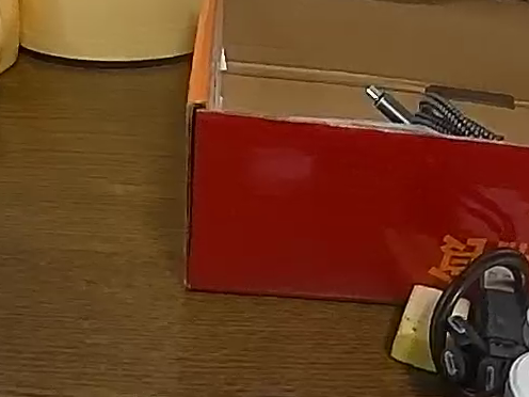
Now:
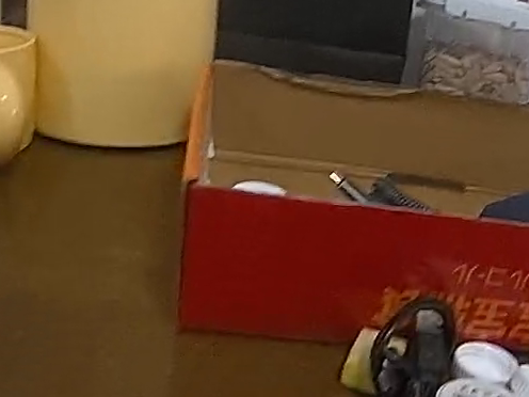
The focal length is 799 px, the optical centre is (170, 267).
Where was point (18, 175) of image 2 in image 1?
[2, 100]
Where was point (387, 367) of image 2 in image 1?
[453, 342]
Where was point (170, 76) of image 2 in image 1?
out of view
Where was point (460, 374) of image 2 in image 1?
out of view
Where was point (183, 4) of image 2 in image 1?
out of view
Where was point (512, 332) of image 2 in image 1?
out of view
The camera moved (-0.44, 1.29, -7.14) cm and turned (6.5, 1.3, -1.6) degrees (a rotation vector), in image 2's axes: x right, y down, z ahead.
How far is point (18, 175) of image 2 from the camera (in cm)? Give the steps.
Same point in image 1: (2, 100)
Lens distortion: too large to triangulate
Depth by eye ≈ 50.9 cm
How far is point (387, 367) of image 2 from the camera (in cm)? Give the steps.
Same point in image 1: (453, 342)
Lens distortion: too large to triangulate
Depth by eye ≈ 30.3 cm
